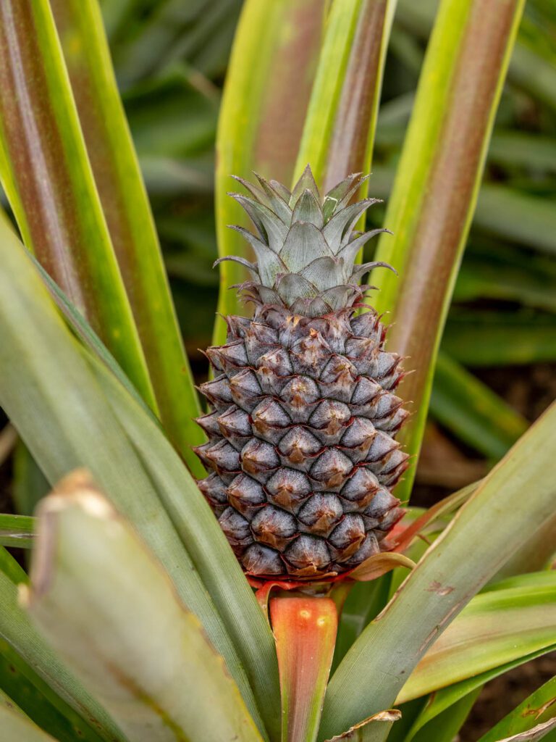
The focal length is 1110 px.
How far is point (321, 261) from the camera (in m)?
0.504
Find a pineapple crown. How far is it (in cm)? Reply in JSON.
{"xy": [305, 243], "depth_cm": 51.1}
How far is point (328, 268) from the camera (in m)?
0.507
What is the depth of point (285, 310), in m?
0.514
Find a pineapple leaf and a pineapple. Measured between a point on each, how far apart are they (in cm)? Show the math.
Pineapple leaf: pixel (303, 246), depth ~ 51.2 cm
Pineapple: pixel (305, 395), depth ~ 50.1 cm
Offset in the image plane ~ 6.8 cm
Depth offset = 51.2 - 50.1 = 1.1 cm
Total distance = sqrt(offset in the image plane**2 + depth offset**2) = sqrt(6.8**2 + 1.1**2) = 6.9 cm
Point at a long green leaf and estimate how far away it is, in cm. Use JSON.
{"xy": [185, 514], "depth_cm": 44.0}
